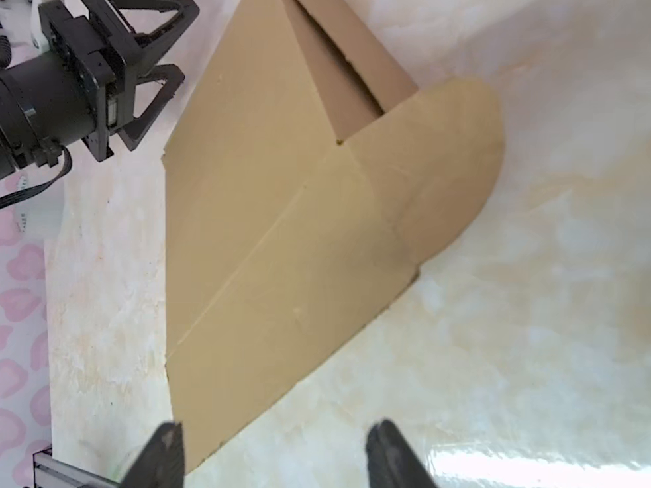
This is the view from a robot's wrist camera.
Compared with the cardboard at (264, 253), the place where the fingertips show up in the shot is lower.
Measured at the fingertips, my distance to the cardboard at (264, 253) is 80 millimetres.
